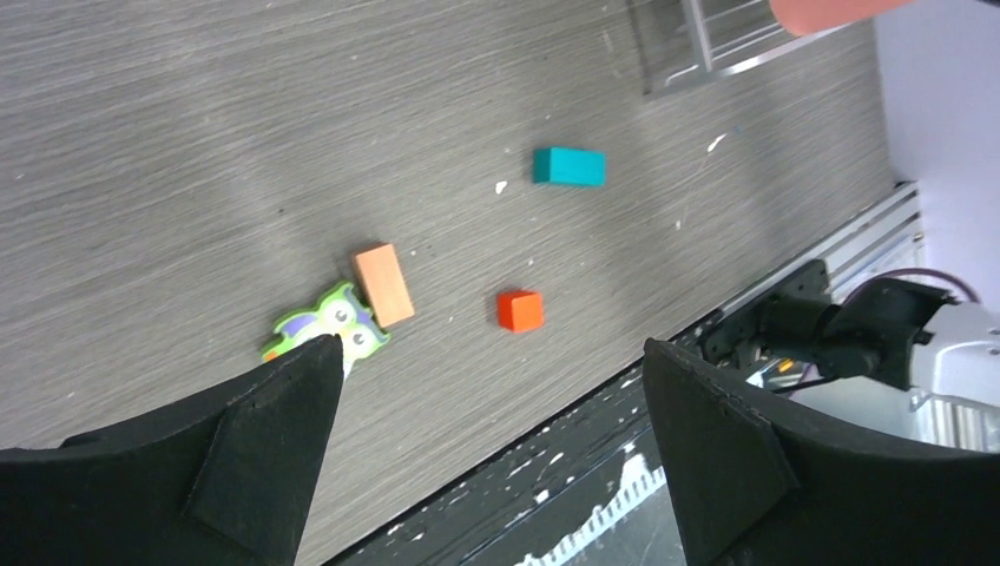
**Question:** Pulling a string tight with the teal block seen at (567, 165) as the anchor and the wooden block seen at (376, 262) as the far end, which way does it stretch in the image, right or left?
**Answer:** Left.

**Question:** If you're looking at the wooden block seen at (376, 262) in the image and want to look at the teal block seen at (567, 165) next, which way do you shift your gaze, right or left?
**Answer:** Right.

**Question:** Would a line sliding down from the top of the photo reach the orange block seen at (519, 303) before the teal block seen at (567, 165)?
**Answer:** No.

